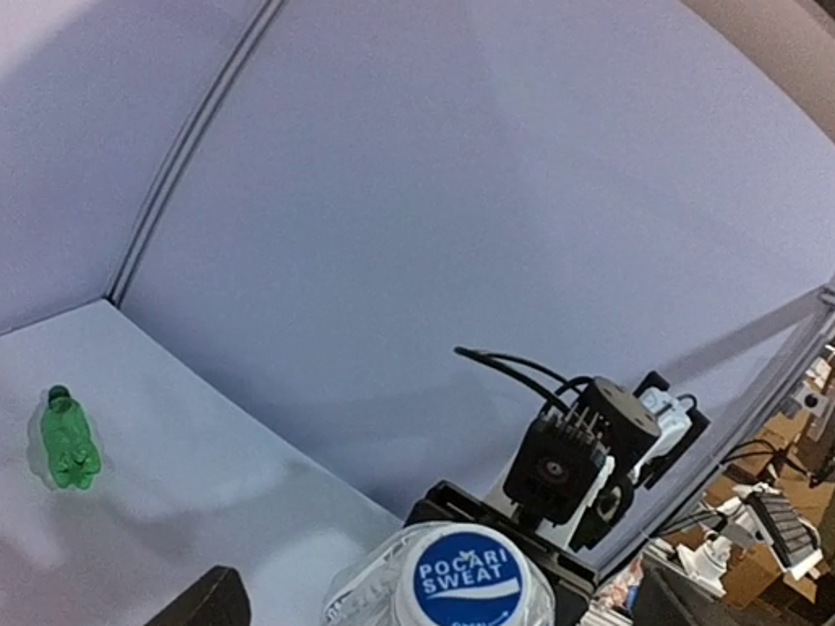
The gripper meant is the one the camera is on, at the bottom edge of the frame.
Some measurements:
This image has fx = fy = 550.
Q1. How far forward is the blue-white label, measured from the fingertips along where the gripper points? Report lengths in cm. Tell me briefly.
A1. 1.8 cm forward.

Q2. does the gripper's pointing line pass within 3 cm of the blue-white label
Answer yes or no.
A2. Yes.

